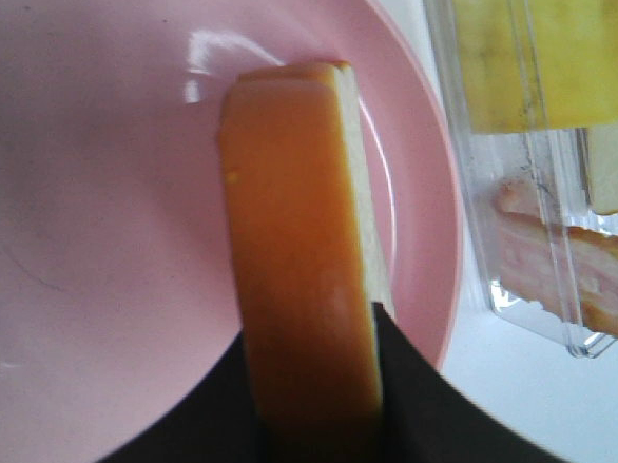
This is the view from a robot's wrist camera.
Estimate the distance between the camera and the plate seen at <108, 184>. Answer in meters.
Around 0.159 m

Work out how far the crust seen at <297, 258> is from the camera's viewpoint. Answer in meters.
Around 0.068 m

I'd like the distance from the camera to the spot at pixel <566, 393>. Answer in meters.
Around 0.311 m

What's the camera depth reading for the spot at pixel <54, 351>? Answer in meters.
Around 0.156 m

